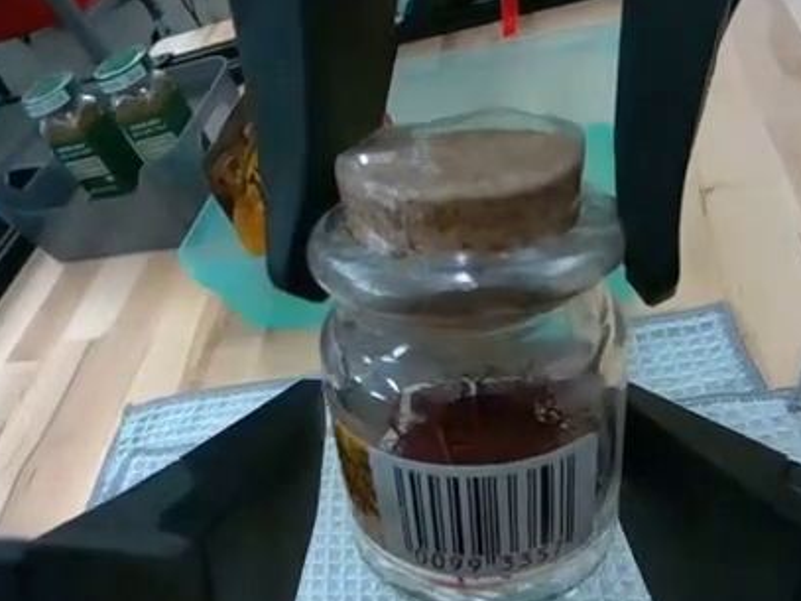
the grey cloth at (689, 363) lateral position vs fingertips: 12 cm to the right
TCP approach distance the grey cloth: 17 cm
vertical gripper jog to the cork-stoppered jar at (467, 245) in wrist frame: 4 cm up
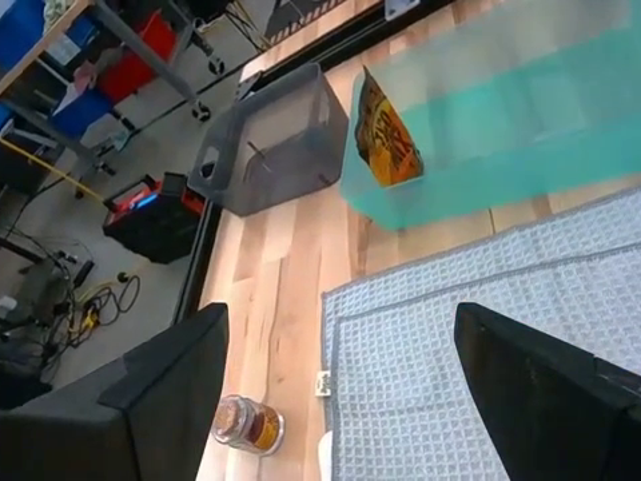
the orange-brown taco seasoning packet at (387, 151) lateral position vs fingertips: 6 cm to the right
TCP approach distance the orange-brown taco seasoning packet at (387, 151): 30 cm
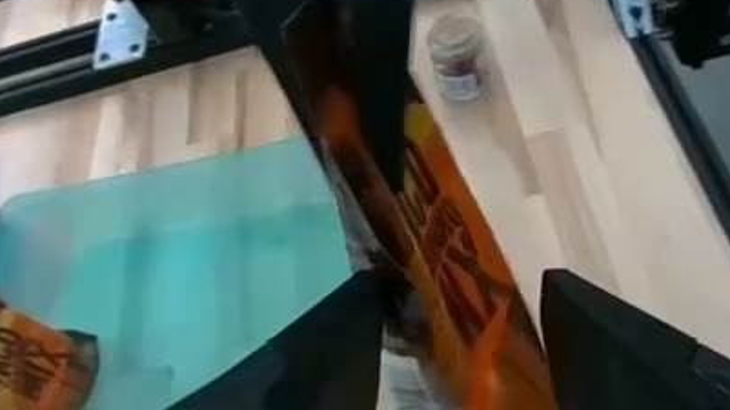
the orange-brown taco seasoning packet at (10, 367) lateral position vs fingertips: 24 cm to the left
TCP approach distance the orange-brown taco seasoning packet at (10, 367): 18 cm
